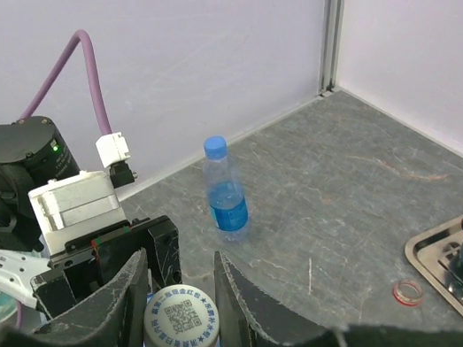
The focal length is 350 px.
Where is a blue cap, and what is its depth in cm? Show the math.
Pixel: (215, 145)
Edge pixels: (204, 147), (227, 147)
Span in pixels = 227 - 204 = 23 px
Actual span ≈ 3.3 cm
Distance from the camera = focal length * actual span / span in pixels = 350 * 3.3 / 23 = 50.2 cm
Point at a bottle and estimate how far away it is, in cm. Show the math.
Pixel: (225, 190)
Edge pixels: (207, 192), (241, 185)
Span in pixels = sqrt((241 - 207)^2 + (192 - 185)^2) = 35 px
Actual span ≈ 5.6 cm
Distance from the camera = focal length * actual span / span in pixels = 350 * 5.6 / 35 = 56.0 cm
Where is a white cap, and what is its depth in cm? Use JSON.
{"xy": [181, 323], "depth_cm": 11.4}
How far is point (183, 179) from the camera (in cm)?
78.7
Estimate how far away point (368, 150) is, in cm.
71.9
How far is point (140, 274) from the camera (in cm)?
11.9
